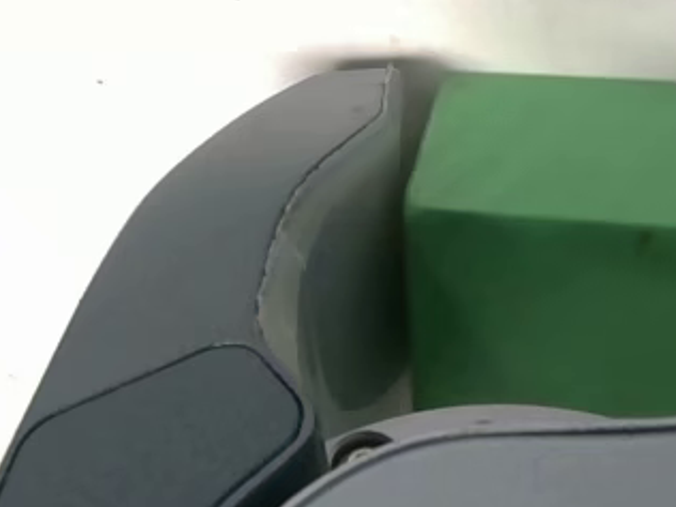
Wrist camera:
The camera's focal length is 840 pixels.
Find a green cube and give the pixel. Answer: x=574, y=217
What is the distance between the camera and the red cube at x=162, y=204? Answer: Not in the image
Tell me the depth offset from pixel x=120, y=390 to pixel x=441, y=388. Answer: 4.6 cm
